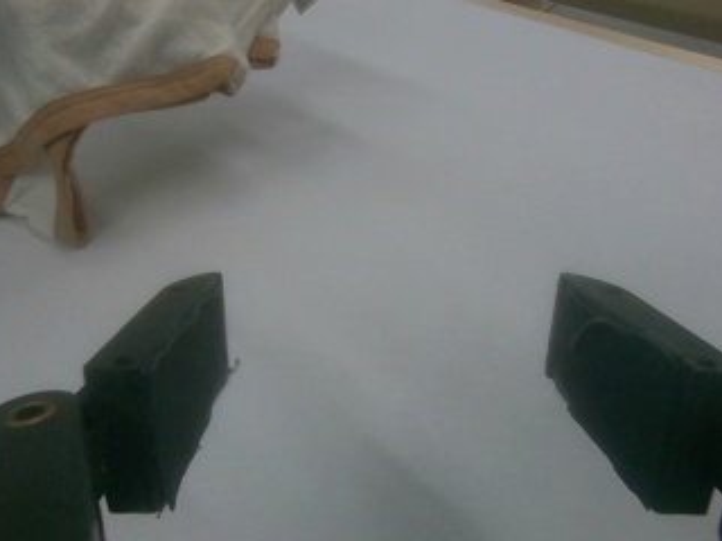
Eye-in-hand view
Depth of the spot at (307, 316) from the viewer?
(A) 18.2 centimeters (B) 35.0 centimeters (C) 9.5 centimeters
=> (A) 18.2 centimeters
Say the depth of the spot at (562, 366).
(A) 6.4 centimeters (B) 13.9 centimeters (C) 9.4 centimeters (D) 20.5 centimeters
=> (C) 9.4 centimeters
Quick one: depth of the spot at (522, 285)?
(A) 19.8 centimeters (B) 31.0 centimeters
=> (A) 19.8 centimeters
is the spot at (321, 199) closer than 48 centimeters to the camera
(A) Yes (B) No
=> (A) Yes
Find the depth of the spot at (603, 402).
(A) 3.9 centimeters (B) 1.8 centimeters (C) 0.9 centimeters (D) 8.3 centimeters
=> (D) 8.3 centimeters
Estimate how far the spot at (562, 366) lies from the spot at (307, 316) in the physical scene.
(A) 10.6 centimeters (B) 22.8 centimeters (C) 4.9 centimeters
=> (A) 10.6 centimeters
